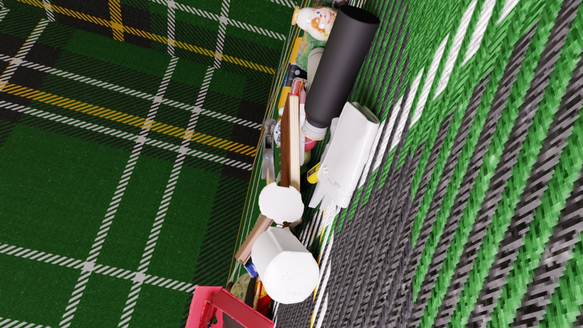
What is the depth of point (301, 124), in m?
0.749
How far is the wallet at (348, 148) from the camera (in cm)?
51.4
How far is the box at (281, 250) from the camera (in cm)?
59.6
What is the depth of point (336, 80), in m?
0.624
